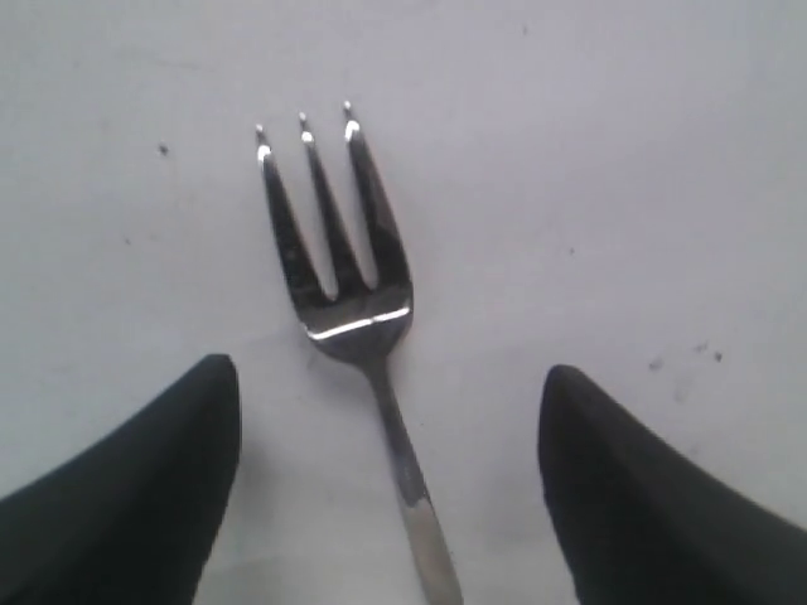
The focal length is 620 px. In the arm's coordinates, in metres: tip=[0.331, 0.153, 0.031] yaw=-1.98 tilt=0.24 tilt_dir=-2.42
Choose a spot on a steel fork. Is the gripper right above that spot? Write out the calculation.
Steel fork: pixel (342, 279)
Where the gripper would land: (375, 369)
Offset right in the picture ~ -0.007 m
Offset up in the picture ~ 0.022 m
Picture right, in the arm's axes = (cos(yaw), sin(yaw)) = (cos(-1.98), sin(-1.98)) = (-0.398, -0.917)
Picture up, in the arm's axes = (-sin(yaw), cos(yaw)) = (0.917, -0.398)
Move = offset right * picture right + offset up * picture up = -0.007 * (-0.398, -0.917) + 0.022 * (0.917, -0.398) = (0.023, -0.002) m
New position = tip + move = (0.331, 0.153) + (0.023, -0.002) = (0.354, 0.151) m
Length of the move = sqrt(0.023**2 + (-0.002)**2) = 0.023 m
Lined up (within 0.02 m)? 0.023 >= 0.02, so no
